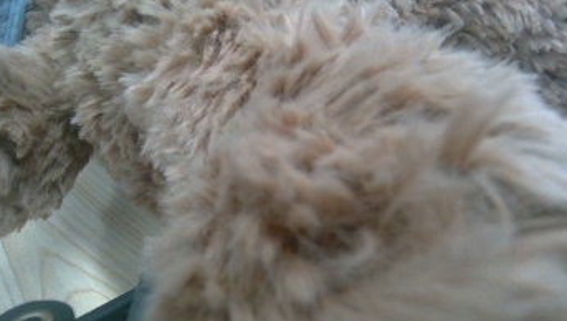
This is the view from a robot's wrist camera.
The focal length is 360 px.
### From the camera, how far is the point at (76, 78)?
About 9.7 cm

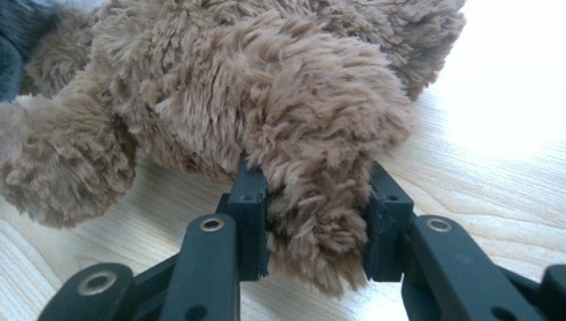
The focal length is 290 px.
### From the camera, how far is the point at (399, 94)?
About 7.7 cm

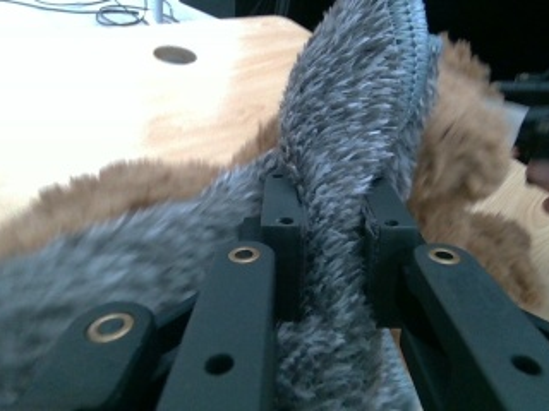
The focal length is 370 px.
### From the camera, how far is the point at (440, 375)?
About 6.4 cm

